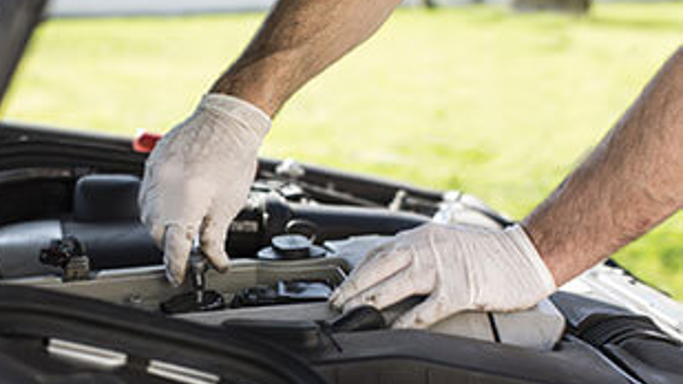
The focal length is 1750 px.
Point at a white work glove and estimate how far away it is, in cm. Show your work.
Position in the image: (449, 274)
Edge pixels: (332, 294), (544, 265)
Span in pixels = sqrt((544 - 332)**2 + (294 - 265)**2) = 214 px
Actual span ~ 16.7 cm
Depth = focal length * actual span / span in pixels = 1750 * 16.7 / 214 = 136.6 cm
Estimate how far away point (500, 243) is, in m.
1.397
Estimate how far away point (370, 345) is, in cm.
125.3
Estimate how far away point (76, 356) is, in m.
1.150
